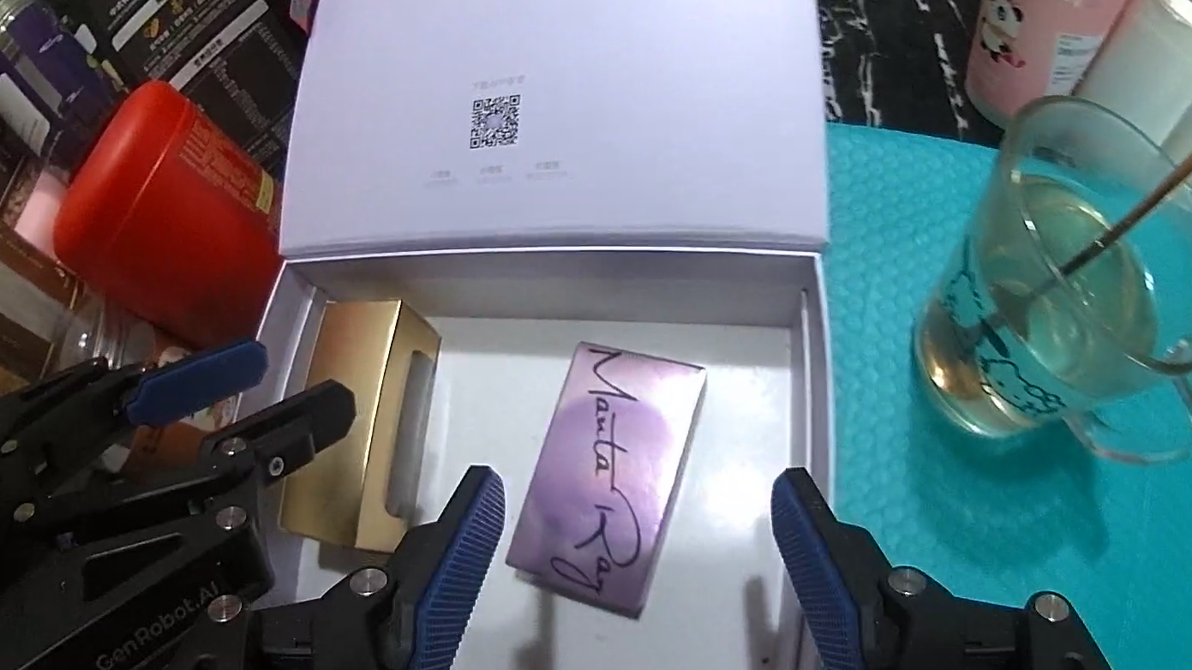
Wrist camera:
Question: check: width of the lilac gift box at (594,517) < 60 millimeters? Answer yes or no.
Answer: yes

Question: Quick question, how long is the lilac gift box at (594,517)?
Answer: close to 89 millimeters

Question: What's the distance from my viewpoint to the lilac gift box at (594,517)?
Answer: The lilac gift box at (594,517) sits about 172 millimeters away.

